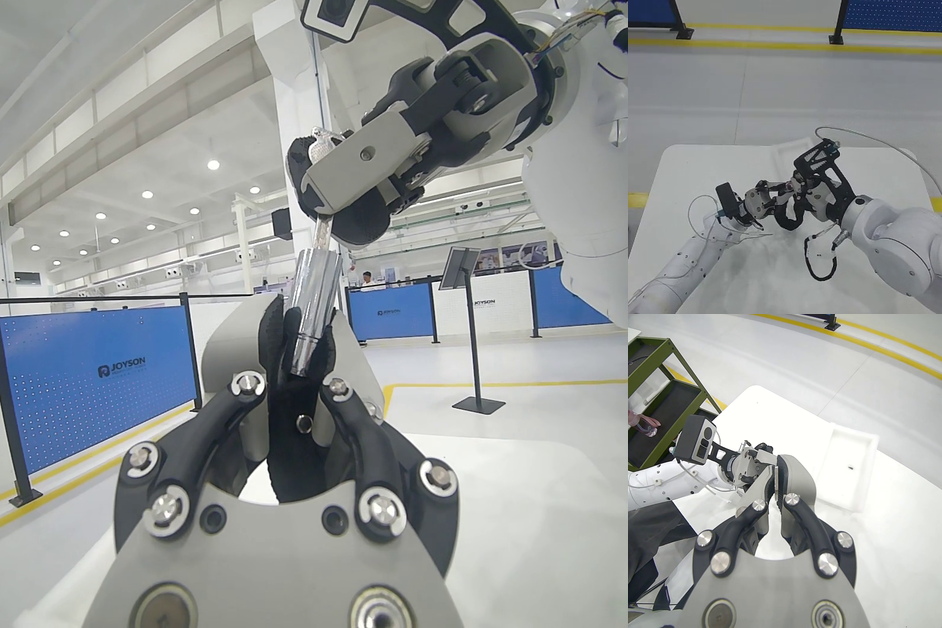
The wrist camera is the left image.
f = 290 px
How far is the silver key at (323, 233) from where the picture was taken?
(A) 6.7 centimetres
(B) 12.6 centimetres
B
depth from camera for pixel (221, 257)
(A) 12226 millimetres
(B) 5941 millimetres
B
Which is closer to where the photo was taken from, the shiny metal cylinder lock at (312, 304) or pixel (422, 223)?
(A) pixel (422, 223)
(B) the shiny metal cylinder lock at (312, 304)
B
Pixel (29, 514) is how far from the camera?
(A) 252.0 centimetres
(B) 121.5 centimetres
B
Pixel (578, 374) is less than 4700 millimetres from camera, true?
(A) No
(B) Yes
B
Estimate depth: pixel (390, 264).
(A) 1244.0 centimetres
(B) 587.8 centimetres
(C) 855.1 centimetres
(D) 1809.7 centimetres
B
